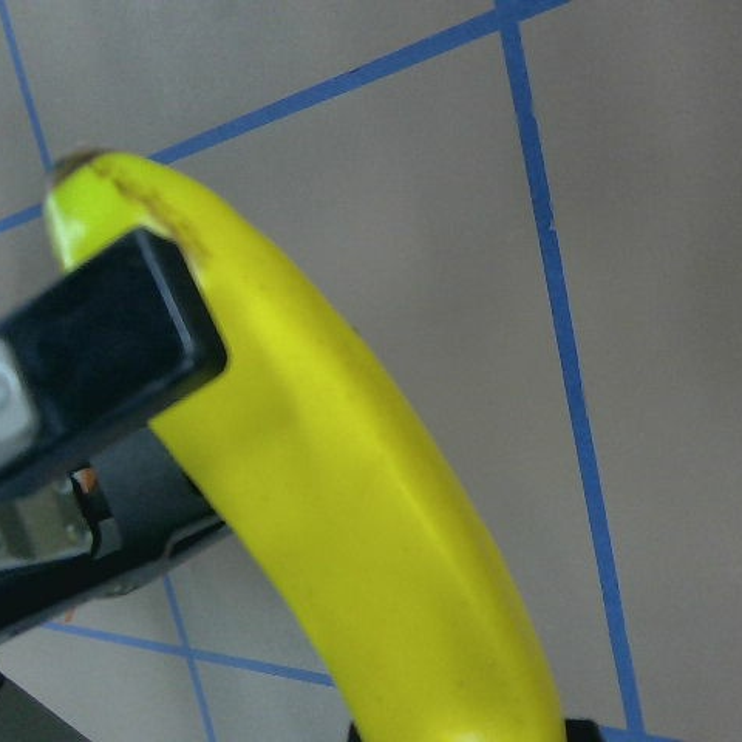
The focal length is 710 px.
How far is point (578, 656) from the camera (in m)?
0.42
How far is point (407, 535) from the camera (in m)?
0.11
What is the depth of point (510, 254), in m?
0.38
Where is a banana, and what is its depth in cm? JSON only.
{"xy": [303, 444], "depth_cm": 11.3}
